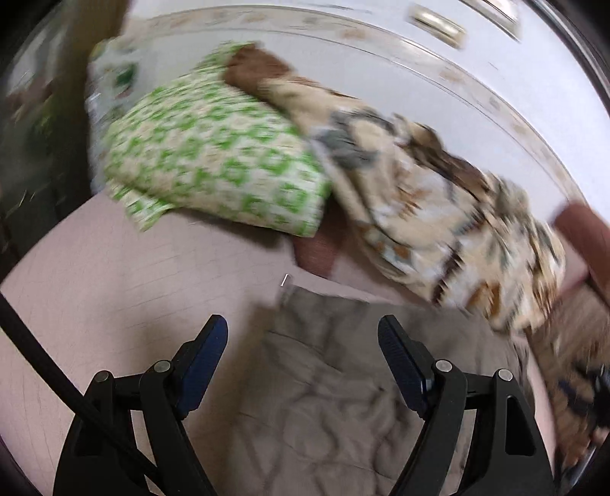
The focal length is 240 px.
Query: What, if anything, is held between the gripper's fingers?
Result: Nothing; the fingers are open
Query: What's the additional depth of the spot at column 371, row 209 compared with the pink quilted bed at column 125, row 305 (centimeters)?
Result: Approx. 10.2 centimeters.
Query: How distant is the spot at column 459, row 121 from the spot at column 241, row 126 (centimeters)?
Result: Approx. 61.8 centimeters.
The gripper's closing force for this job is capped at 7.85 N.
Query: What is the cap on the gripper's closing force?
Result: 7.85 N
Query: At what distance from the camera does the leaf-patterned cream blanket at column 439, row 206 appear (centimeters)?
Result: Approx. 43.2 centimeters.
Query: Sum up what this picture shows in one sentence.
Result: A black two-fingered gripper is over a pale pink bed with a grey-brown quilted item, a green-and-white pillow and a patterned blanket on it.
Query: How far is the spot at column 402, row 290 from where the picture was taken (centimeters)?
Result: Approx. 47.7 centimeters.
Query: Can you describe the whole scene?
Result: A pale pinkish bed or mattress sits against a white wall with a decorative border. A green-and-white pillow and a cream and brown patterned blanket lie near the wall, with a grey-brown quilted item in front of them. Two black gripper fingers with blue inner pads reach in from the bottom edge.
